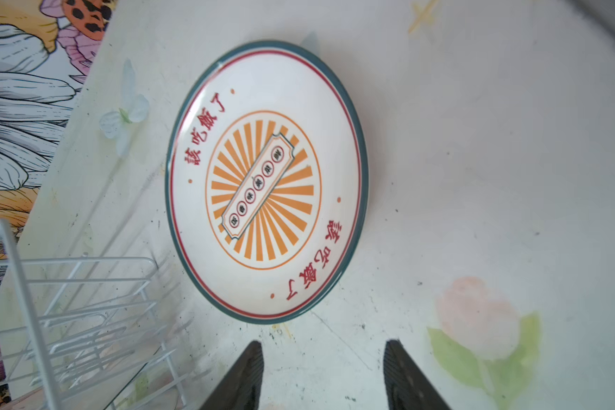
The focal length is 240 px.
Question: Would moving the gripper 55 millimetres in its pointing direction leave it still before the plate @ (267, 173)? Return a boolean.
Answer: True

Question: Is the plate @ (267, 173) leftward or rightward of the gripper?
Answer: Going by the photo, left.

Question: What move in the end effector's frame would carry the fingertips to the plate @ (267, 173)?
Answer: Move the gripper 43 millimetres to the left, 32 millimetres up and 126 millimetres forward.

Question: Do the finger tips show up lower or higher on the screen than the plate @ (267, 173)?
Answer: In the 2D image, the finger tips appear lower than the plate @ (267, 173).

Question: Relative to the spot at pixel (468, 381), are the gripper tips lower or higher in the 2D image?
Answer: In the 2D image, the gripper tips appear higher than the spot at pixel (468, 381).

